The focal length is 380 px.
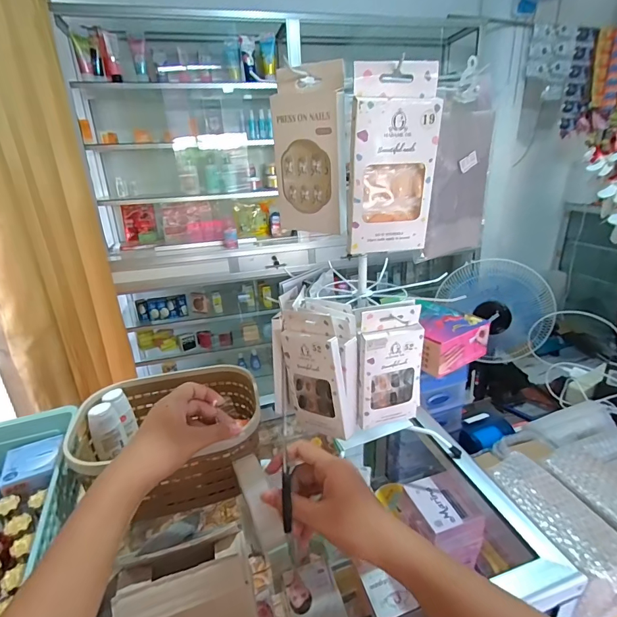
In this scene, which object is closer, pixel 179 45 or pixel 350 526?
pixel 350 526

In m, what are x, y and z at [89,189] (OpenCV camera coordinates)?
(-0.829, -0.449, 1.454)

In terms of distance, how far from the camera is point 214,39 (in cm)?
166.8

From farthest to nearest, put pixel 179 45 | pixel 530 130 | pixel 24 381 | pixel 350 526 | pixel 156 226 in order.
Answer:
pixel 530 130 → pixel 156 226 → pixel 179 45 → pixel 24 381 → pixel 350 526

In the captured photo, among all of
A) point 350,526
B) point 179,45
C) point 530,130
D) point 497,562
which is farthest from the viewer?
point 530,130

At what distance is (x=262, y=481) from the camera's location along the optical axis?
38.4cm

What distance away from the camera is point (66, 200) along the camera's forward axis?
1221 mm

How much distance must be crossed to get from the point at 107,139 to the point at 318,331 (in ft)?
5.796

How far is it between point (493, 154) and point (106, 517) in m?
2.691

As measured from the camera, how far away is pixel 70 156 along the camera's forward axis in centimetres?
130.4

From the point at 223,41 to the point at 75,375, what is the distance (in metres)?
1.479

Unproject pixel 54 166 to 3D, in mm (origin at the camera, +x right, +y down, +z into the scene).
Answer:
(-773, -433, 1170)

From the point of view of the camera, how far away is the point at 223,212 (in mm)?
2041

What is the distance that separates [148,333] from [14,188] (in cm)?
108.2

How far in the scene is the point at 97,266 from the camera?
4.560 feet

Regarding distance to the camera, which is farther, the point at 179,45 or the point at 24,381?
the point at 179,45

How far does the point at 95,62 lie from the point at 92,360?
114.4 cm

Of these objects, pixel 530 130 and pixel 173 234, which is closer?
pixel 173 234

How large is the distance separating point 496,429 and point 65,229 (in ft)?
4.285

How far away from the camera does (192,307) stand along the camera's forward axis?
1850 mm

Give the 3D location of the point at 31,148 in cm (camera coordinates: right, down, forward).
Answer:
(-75.0, -43.4, 104.3)

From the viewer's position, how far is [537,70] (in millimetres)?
2026

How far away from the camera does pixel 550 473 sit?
0.554m
